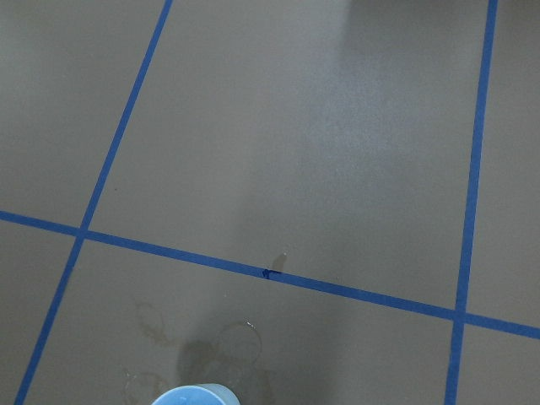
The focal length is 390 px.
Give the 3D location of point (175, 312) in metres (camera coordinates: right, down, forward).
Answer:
(-0.096, 0.113, 0.395)

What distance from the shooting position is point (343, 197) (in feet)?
1.343

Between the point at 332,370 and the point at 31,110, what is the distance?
1.505 ft

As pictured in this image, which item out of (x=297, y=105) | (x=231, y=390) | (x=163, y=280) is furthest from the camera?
(x=297, y=105)

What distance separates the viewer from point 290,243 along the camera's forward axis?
40.2 centimetres

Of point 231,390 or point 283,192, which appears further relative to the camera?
point 283,192

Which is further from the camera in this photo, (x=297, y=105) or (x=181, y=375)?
(x=297, y=105)

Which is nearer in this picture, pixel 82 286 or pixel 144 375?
pixel 144 375

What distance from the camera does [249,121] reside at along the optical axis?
0.444 m

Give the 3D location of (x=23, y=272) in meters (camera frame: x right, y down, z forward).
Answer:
(-0.269, 0.078, 0.422)

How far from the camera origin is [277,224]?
1.342ft

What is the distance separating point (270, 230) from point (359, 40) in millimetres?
249

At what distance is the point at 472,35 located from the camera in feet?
1.460

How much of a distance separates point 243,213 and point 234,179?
0.041 meters

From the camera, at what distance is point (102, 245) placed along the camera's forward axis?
1.384 feet

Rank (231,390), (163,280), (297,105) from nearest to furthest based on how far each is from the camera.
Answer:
1. (231,390)
2. (163,280)
3. (297,105)

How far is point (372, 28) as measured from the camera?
0.460m

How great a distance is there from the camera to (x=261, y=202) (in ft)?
1.368

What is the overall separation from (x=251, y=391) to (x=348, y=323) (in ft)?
0.368

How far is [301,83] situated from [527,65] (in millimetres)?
250

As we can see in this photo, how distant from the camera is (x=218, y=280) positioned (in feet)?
1.309

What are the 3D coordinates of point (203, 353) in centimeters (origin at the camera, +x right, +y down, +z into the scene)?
(-6.5, 15.0, 38.1)

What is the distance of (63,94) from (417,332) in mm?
483
